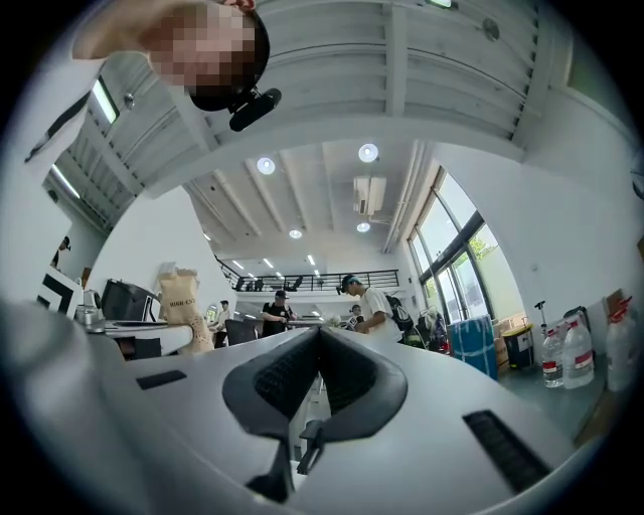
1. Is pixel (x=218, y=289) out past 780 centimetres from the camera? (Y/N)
N
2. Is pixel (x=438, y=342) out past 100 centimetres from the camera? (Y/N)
Y
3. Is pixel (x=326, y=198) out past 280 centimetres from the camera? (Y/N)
Y
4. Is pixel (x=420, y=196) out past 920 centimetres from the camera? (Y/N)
N
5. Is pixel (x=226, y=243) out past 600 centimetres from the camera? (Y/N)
Y
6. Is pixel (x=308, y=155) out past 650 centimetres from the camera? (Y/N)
N
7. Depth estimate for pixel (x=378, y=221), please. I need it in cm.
558
